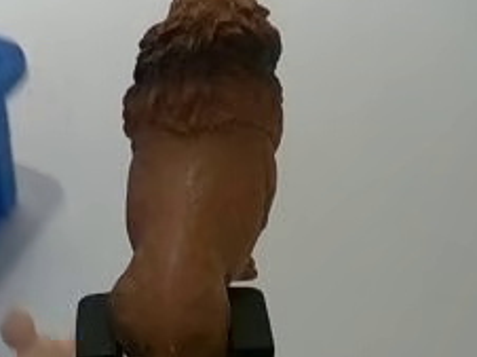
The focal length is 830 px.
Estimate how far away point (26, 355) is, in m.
0.24
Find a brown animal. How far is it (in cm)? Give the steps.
Pixel: (205, 94)
Edge pixels: (127, 225), (258, 233)
Size in the image = √((258 − 127)² + (233 − 225)²) = 131 px
Real size ≈ 2.6 cm
Distance from the camera = focal length × real size / size in the image = 830 × 2.6 / 131 = 16.5 cm
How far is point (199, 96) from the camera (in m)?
0.17
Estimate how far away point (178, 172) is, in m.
0.16
